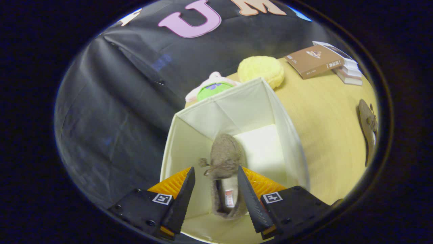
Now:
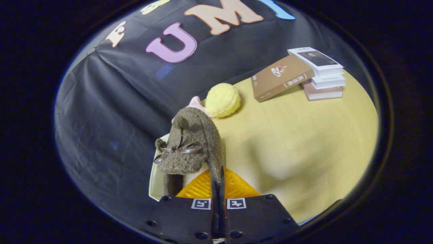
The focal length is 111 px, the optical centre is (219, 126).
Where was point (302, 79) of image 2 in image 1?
[338, 64]
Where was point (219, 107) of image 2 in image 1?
[266, 75]
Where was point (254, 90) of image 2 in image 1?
[296, 67]
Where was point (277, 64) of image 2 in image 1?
[309, 49]
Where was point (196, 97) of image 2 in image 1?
[216, 73]
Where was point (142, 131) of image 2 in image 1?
[139, 118]
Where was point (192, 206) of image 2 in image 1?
on the gripper
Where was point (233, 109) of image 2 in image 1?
[279, 82]
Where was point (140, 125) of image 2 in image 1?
[135, 110]
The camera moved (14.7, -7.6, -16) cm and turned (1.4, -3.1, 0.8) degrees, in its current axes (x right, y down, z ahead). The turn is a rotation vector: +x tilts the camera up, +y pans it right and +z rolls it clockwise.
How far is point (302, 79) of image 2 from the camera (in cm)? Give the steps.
Match in image 1: (338, 64)
Lens distortion: too large to triangulate
Depth by eye ≈ 26.9 cm
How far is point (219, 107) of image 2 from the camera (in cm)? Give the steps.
Match in image 1: (266, 75)
Lens distortion: too large to triangulate
Depth by eye ≈ 42.6 cm
